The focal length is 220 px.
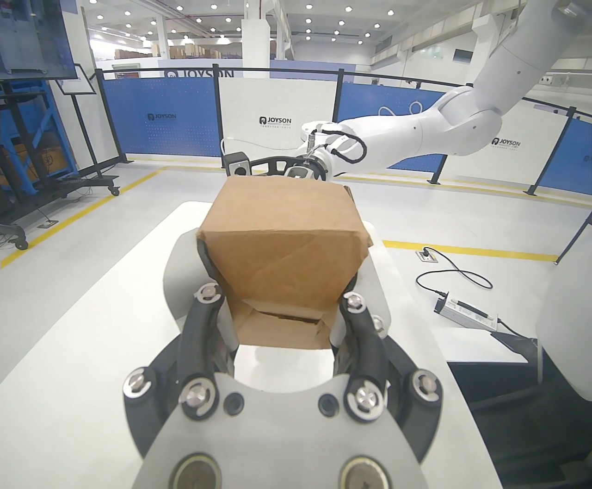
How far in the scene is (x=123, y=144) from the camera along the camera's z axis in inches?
118.00

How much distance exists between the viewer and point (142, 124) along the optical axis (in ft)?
9.238

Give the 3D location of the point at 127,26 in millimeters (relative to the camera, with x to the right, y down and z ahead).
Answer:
(-2771, -3958, 3531)

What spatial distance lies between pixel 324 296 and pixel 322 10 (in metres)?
7.067

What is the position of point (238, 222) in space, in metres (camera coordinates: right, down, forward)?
(-0.019, -0.011, 0.093)

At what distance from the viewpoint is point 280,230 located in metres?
0.088

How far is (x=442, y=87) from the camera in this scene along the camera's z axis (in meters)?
2.346

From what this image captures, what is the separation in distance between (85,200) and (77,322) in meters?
2.408

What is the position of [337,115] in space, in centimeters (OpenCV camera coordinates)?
(64.3, -155.9, 254.7)

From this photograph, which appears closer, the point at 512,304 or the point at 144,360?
the point at 144,360

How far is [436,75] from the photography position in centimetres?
411.5

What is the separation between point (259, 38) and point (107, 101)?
259.9 cm

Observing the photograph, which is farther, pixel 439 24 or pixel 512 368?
pixel 439 24

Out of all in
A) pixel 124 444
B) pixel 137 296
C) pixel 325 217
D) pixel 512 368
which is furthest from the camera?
pixel 512 368

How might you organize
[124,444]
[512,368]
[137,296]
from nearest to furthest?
[124,444] → [137,296] → [512,368]

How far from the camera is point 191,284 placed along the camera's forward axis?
0.090 metres

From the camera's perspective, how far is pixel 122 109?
271.6cm

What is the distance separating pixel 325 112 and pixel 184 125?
1.791m

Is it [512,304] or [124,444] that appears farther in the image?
[512,304]

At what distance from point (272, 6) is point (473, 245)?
4.940 metres

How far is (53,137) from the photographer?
7.015 feet

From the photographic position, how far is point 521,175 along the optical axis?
2.690m

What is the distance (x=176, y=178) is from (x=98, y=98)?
58.35 inches
